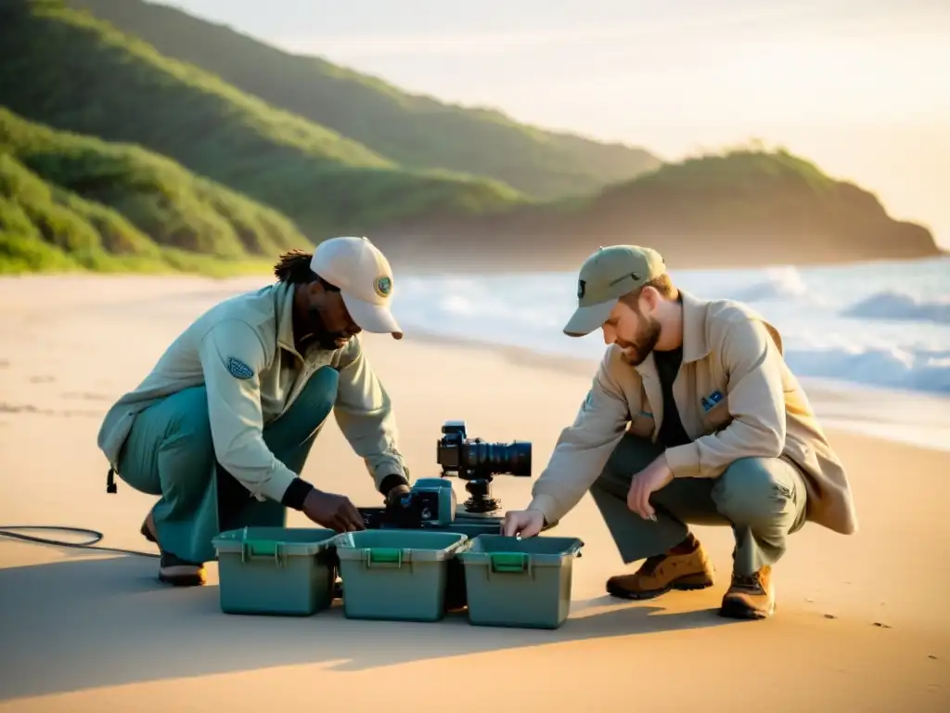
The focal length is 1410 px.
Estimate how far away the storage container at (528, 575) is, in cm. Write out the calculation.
Edges: (458, 555), (581, 555)
Actual span ≈ 34.6 cm
Apparent span = 581 − 458 = 123 px
Depth = focal length × actual span ÷ apparent span = 1410 × 34.6 ÷ 123 = 396.6 cm
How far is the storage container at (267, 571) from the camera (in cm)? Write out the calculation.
Edges: (218, 571), (335, 571)
Actual span ≈ 34.0 cm
Apparent span = 335 − 218 = 117 px
Depth = focal length × actual span ÷ apparent span = 1410 × 34.0 ÷ 117 = 409.7 cm
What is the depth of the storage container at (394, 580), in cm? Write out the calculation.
Edges: (340, 575), (463, 575)
Actual span ≈ 35.3 cm
Apparent span = 463 − 340 = 123 px
Depth = focal length × actual span ÷ apparent span = 1410 × 35.3 ÷ 123 = 404.7 cm
